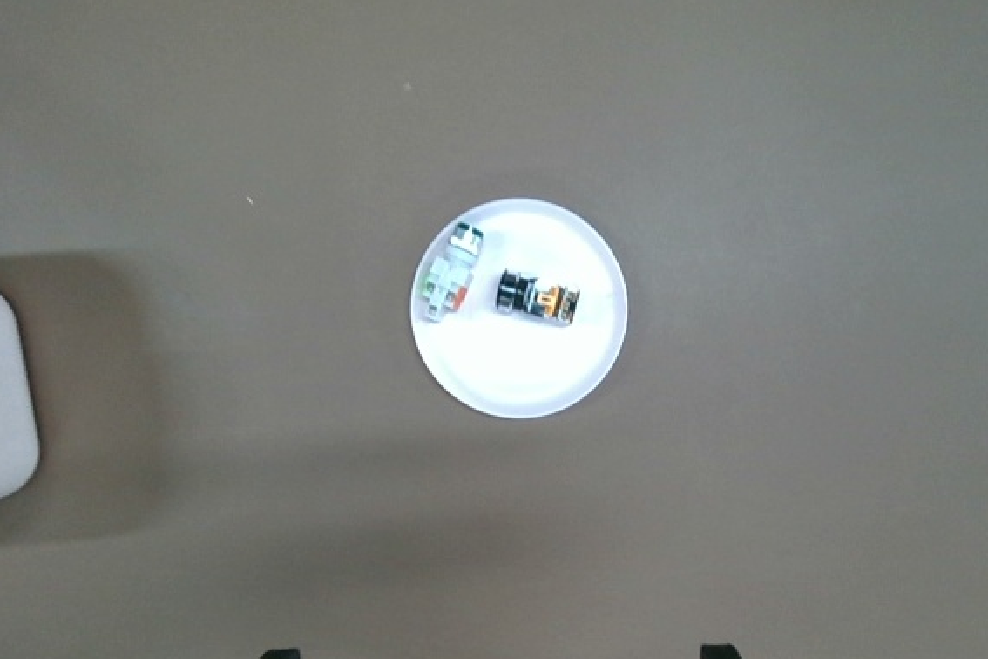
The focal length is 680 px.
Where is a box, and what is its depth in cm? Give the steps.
Position in the image: (2, 394)
Endpoints: (13, 309), (13, 494)
Span in the image = 494 − 309 = 185 px
True span ≈ 16.1 cm
Distance from the camera = focal length × true span ÷ span in the image = 680 × 16.1 ÷ 185 = 59.2 cm
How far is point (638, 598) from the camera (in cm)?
61.9
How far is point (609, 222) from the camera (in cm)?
58.0
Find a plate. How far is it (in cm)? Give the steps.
Position in the image: (507, 373)
Endpoints: (519, 199), (519, 419)
Span in the image = 419 − 199 = 220 px
True span ≈ 18.8 cm
Distance from the camera = focal length × true span ÷ span in the image = 680 × 18.8 ÷ 220 = 58.1 cm
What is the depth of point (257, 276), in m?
0.590
